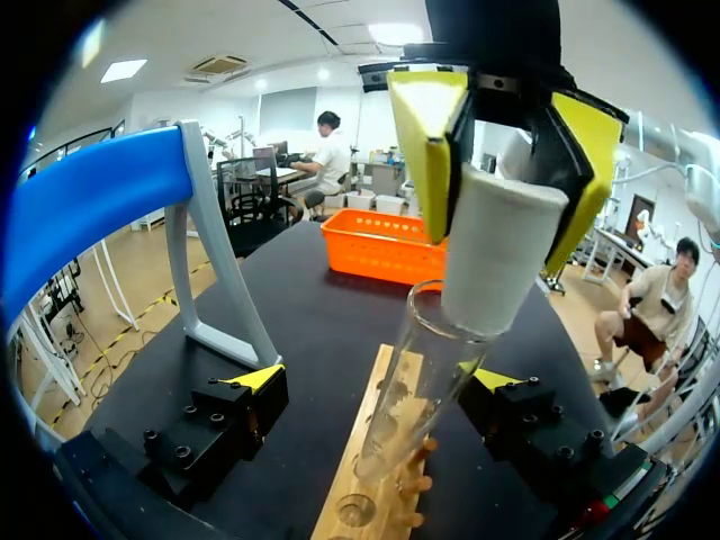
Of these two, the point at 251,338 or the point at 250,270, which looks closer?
the point at 251,338

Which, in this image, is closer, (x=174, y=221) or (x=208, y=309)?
(x=174, y=221)

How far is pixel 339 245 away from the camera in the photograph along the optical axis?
1.385 feet

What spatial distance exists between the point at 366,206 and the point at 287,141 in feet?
10.66

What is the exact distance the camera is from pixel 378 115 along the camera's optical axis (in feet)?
13.64

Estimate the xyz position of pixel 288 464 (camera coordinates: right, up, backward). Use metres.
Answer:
(-0.076, -0.168, -0.162)

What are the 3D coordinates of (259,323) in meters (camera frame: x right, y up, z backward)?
(-0.115, -0.044, -0.225)

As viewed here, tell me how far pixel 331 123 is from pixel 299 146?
348.9cm

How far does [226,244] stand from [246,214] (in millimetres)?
1596

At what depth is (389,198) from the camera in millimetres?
3524

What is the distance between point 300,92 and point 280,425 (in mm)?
6275

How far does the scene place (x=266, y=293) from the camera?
37.9 cm

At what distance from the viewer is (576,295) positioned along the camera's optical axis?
6.751ft

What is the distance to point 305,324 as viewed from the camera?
328 millimetres

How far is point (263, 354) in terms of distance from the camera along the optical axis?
23.3 centimetres

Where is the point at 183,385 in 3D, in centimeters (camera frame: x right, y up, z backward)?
(-22.6, -12.6, -20.1)

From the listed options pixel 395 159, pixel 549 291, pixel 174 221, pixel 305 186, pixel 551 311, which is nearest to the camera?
pixel 174 221

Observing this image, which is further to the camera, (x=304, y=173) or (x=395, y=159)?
(x=395, y=159)

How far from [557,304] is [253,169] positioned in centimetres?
297.9

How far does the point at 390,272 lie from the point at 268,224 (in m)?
1.36

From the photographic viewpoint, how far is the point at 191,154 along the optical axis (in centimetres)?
13.2

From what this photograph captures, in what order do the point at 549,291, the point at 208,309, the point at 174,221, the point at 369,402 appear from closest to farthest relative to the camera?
the point at 369,402, the point at 174,221, the point at 208,309, the point at 549,291

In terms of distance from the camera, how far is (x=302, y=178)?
210.7 cm
